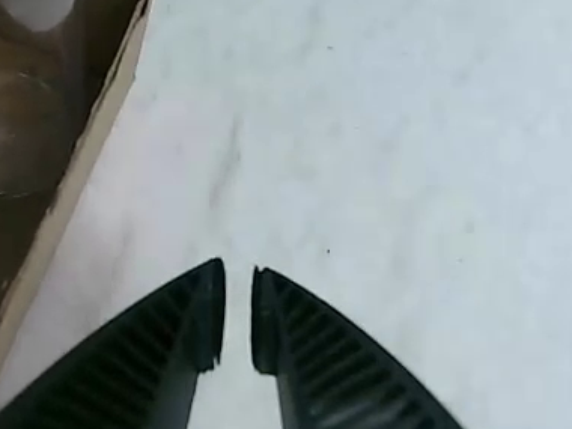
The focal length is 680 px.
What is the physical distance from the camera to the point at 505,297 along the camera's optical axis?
0.715 ft

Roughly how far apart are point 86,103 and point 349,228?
0.287 ft

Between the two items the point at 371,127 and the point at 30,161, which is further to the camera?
the point at 371,127

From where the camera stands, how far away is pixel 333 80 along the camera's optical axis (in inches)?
9.41

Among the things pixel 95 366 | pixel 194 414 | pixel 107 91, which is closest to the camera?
pixel 95 366

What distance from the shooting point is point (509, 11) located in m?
0.287

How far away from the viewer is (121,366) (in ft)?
0.343

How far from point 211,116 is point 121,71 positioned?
65 mm

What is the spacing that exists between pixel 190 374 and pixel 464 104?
0.172 metres

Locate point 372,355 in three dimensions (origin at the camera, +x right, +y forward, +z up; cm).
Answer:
(1.4, 10.8, -2.2)

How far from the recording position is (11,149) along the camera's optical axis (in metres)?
0.183

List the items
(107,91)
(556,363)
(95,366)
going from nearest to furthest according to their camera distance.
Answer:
(95,366), (107,91), (556,363)

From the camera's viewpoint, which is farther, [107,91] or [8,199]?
[8,199]

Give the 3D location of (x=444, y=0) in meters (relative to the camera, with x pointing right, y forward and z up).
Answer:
(0.065, 0.277, 0.087)

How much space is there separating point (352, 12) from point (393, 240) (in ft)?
0.313

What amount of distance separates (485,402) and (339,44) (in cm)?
13.3

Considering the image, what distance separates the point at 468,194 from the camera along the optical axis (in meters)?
0.233

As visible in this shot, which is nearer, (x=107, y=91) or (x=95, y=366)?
(x=95, y=366)

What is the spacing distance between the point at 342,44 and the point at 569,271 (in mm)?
112

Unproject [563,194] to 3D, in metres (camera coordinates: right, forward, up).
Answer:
(0.100, 0.247, 0.007)

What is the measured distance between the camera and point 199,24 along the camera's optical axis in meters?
0.233

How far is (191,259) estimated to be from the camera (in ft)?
0.629

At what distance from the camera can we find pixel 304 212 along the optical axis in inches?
8.28
